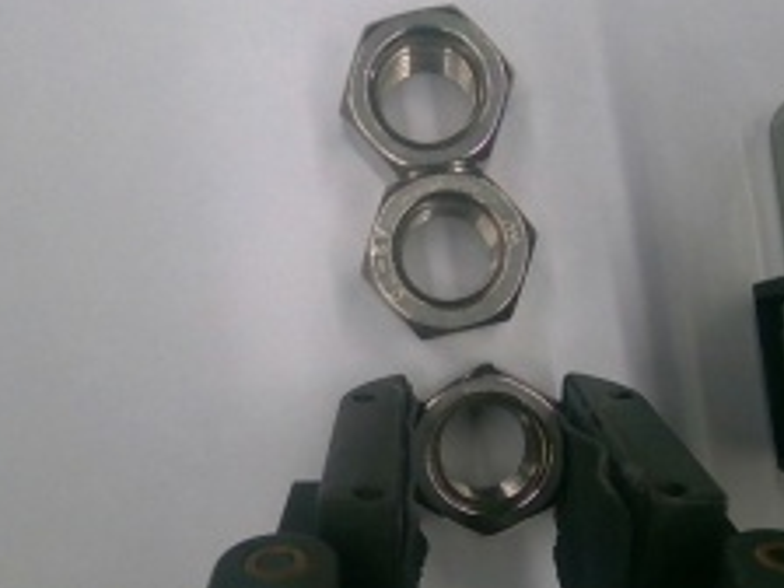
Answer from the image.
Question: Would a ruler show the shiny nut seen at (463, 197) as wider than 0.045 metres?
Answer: no

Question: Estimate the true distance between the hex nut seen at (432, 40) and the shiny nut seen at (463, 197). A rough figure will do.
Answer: 0.02 metres

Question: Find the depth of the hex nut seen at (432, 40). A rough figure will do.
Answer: 0.10 metres

